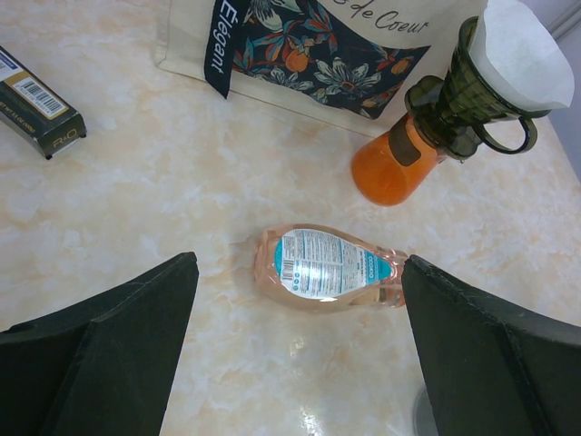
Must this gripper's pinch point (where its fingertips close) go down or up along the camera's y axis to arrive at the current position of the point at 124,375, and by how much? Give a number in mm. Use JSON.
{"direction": "down", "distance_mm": 21}

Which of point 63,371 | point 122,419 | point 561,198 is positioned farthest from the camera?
point 561,198

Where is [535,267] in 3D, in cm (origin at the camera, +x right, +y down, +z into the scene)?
(35.5, 7.2, 51.9)

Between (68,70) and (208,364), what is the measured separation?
0.342 metres

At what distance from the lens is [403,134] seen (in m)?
0.376

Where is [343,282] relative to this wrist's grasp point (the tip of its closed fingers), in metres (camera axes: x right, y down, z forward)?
(0.046, 0.042, 0.195)

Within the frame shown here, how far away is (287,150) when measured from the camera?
441mm

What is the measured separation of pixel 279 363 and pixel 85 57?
391 mm

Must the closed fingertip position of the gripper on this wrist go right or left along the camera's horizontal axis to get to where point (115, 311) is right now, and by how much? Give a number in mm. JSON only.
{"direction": "left", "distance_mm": 45}

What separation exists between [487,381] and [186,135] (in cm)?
38.3

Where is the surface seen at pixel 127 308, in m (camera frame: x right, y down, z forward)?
(-0.043, 0.023, 0.091)

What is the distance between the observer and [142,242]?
1.117ft

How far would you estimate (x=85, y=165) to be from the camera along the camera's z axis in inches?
13.72

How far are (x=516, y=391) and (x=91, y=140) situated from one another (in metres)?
0.401

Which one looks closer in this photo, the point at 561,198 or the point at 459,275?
the point at 459,275

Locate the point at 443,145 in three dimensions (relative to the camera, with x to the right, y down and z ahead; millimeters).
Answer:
(143, -70, 341)

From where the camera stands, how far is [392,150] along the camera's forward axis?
1.301 ft

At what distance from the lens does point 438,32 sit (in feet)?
1.112

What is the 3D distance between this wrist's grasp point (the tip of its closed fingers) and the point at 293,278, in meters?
0.183

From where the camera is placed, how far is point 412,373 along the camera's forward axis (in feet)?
1.275

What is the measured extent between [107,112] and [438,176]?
0.439 m

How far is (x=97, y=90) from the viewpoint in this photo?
1.254 feet

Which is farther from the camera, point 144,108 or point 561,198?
point 561,198

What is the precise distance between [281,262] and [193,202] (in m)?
0.120

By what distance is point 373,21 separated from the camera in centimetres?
31.4

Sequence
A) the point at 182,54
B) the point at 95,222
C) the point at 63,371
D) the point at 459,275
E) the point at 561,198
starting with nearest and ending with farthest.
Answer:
1. the point at 63,371
2. the point at 95,222
3. the point at 182,54
4. the point at 459,275
5. the point at 561,198

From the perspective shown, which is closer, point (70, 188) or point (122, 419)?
point (122, 419)
